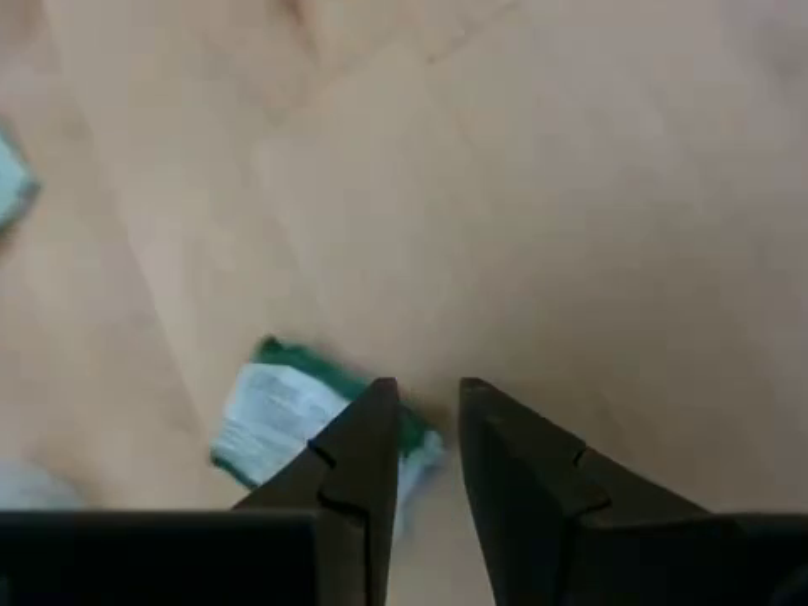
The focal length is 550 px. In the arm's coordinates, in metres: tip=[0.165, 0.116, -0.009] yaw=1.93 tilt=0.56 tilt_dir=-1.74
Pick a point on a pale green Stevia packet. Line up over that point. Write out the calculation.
Pale green Stevia packet: at (293, 389)
Spot straight below the gripper: (434, 393)
Error right in the image ≈ -0.030 m
Error up in the image ≈ -0.001 m
Image right, in the arm's axes = (cos(yaw), sin(yaw)) = (cos(1.93), sin(1.93)) = (-0.352, 0.936)
Image up, in the arm's axes = (-sin(yaw), cos(yaw)) = (-0.936, -0.352)
Move = error right × image right + error up × image up = -0.030 × (-0.352, 0.936) + (-0.001) × (-0.936, -0.352) = (0.011, -0.028) m
Goal = tip + move = (0.165, 0.116) + (0.011, -0.028) = (0.176, 0.088) m
Distance to move = √(0.011² + (-0.028)²) = 0.030 m
Lined up to begin with (within 0.02 m)? 0.030 ≥ 0.02, so no
